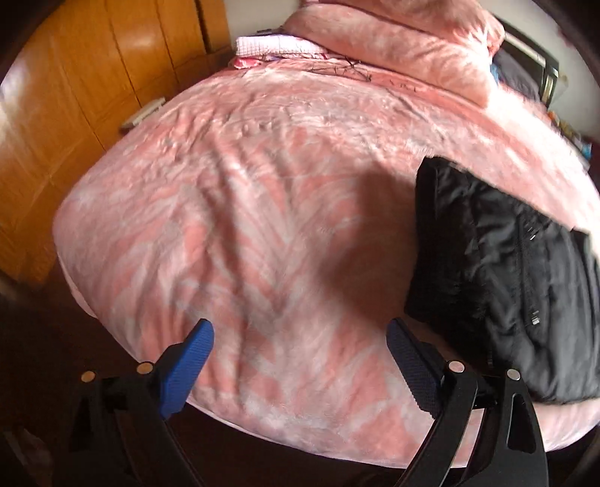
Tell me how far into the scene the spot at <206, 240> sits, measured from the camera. Roughly 20.2 cm.
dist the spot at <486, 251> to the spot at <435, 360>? Roughly 10.0 cm.
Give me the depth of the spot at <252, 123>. Roughly 29.6 cm.
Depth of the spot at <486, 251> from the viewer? Roughly 11.8 cm.
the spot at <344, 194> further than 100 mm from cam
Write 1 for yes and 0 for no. 1
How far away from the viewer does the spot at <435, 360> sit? Roughly 6.9 cm.
